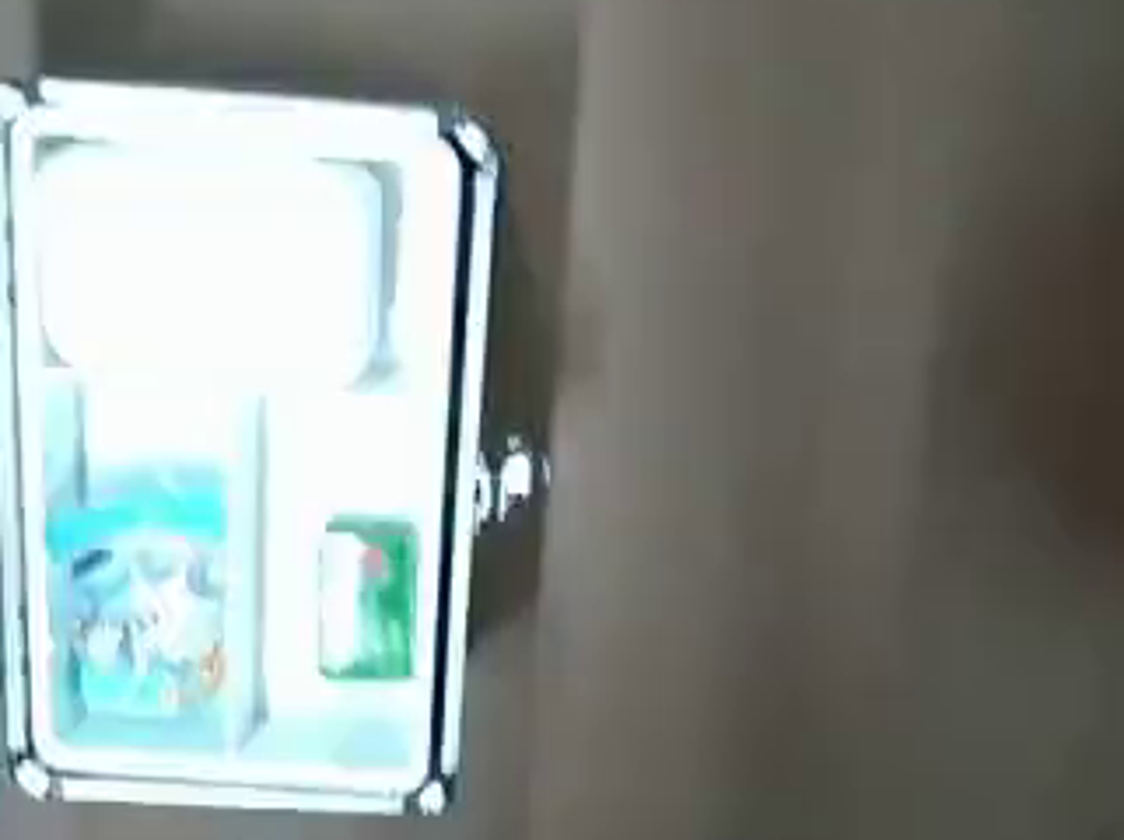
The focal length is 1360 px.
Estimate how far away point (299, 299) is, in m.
0.45
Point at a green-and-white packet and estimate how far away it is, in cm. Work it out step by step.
Location: (369, 600)
Edge pixels: (320, 596), (418, 596)
Apparent span = 418 - 320 = 98 px
Actual span: about 3.7 cm
Depth = focal length * actual span / apparent span = 1360 * 3.7 / 98 = 51.3 cm
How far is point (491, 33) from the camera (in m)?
0.54
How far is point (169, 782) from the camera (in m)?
0.50
